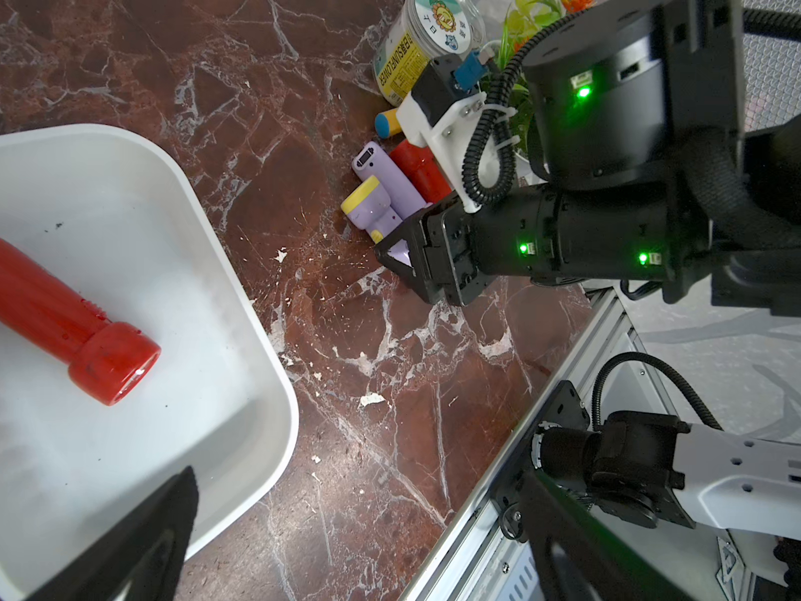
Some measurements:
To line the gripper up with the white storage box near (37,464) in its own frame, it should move 8 inches to the left and 4 inches down.
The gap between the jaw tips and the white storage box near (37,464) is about 9 inches.
